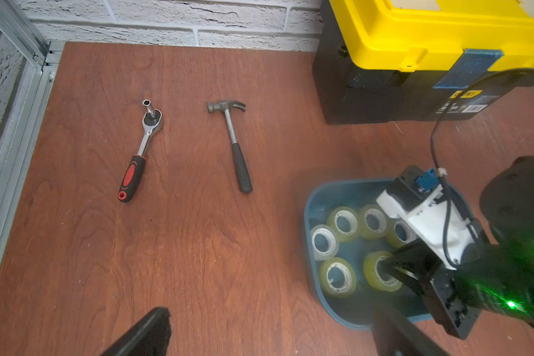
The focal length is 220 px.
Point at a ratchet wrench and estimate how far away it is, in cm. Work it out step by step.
Position in the image: (152, 118)
Edges: (128, 201), (153, 108)
Span in the image = sqrt((153 - 128)**2 + (201 - 108)**2) = 96 px
Actual span ~ 14.4 cm
Distance from the camera = focal length * actual span / span in the image = 220 * 14.4 / 96 = 33.0 cm
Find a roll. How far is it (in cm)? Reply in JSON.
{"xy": [337, 289], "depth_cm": 29.9}
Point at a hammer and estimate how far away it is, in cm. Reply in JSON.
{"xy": [225, 105], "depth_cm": 38.4}
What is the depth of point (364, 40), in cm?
26.3
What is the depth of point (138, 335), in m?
0.07
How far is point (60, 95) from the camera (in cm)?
36.5
